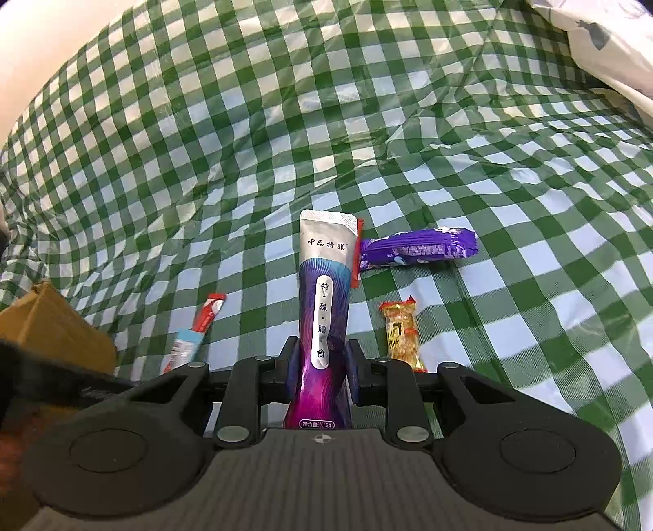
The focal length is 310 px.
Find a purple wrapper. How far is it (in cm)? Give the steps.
Position in the image: (423, 246)
Edge pixels: (415, 231), (419, 263)
Span in pixels = √((419 − 415)² + (263 − 231)²) = 32 px
Real span ≈ 2.6 cm
Distance from the camera = focal length × real span ÷ span in pixels = 310 × 2.6 ÷ 32 = 25.2 cm
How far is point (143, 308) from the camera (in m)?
0.348
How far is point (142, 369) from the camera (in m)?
0.273
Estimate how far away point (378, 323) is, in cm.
23.3
